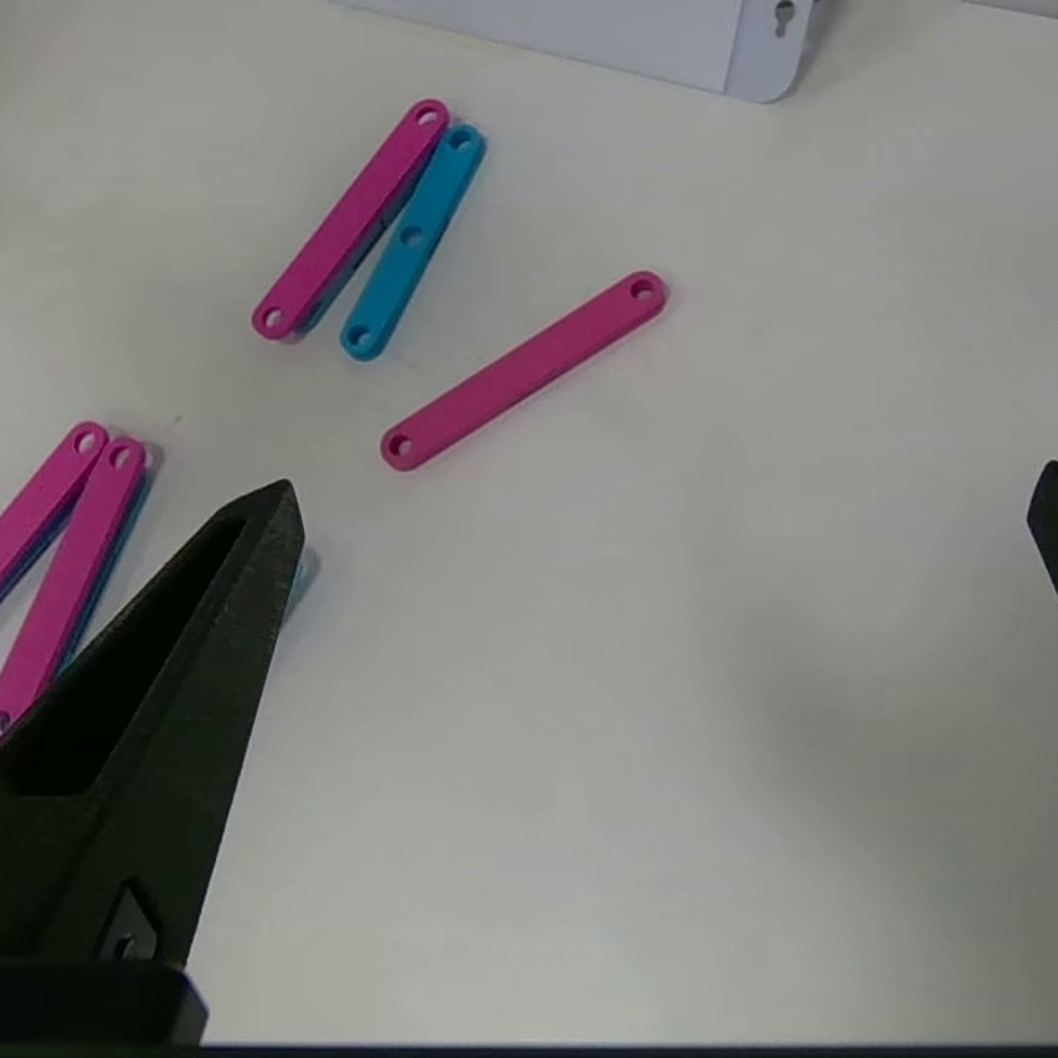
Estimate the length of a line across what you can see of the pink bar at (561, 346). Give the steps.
Real span: about 12.8 cm
Opposite edges: (386, 459), (662, 282)
Span in the image = sqrt((662 - 386)^2 + (459 - 282)^2) = 328 px
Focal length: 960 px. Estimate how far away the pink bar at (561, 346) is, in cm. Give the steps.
Distance = focal length * real span / span in the image = 960 * 12.8 / 328 = 37.5 cm
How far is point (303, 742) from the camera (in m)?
0.345
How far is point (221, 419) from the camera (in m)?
0.399
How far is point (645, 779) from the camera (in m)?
0.318
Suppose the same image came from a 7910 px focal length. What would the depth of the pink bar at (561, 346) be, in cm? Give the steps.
Distance = focal length * real span / span in the image = 7910 * 12.8 / 328 = 308.7 cm
